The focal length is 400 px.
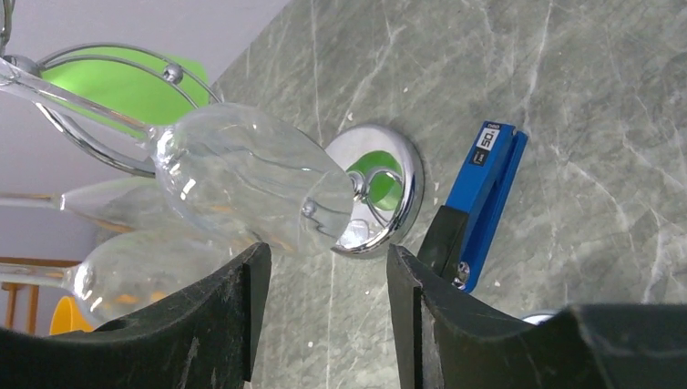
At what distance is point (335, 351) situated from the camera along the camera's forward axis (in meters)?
0.42

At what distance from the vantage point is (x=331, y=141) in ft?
1.59

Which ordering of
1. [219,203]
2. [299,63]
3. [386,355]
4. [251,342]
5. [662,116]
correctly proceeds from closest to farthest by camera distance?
[251,342] < [219,203] < [662,116] < [386,355] < [299,63]

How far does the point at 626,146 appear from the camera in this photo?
0.29m

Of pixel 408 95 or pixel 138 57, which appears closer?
pixel 138 57

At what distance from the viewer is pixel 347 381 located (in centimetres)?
40.1

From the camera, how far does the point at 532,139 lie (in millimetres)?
331

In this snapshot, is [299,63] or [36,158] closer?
[299,63]

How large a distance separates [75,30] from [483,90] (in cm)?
56.6

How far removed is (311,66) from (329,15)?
0.07 m

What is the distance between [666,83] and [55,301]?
0.88 m

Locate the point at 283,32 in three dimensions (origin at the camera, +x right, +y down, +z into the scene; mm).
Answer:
(-89, -243, 595)

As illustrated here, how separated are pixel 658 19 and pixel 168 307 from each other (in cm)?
37.3

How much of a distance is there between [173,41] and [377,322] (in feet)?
1.72

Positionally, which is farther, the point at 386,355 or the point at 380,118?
the point at 380,118

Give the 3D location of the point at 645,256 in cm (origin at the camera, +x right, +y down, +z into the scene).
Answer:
(20.7, 4.2, 26.7)

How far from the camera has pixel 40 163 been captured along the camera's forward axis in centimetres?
78.3

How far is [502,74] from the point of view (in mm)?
360

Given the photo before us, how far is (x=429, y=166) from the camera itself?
1.278ft

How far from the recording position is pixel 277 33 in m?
0.61

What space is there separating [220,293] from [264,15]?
24.07 inches

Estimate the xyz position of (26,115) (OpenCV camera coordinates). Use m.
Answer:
(-0.540, -0.135, 0.670)

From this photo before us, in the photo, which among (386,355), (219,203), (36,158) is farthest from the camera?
(36,158)
